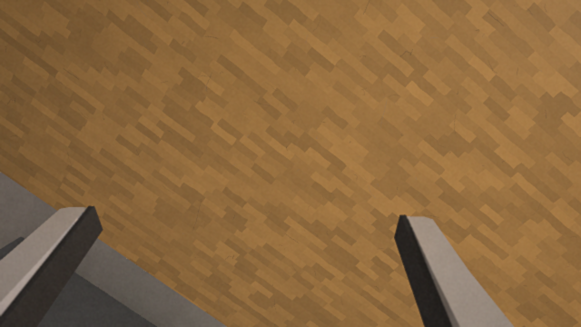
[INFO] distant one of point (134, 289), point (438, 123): point (134, 289)
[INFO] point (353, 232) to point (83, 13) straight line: 0.35 metres
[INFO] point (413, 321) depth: 0.41 metres
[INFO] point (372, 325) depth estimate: 0.41 metres
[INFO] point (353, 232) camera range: 0.38 metres
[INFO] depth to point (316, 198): 0.37 metres
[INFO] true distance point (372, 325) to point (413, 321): 0.05 metres
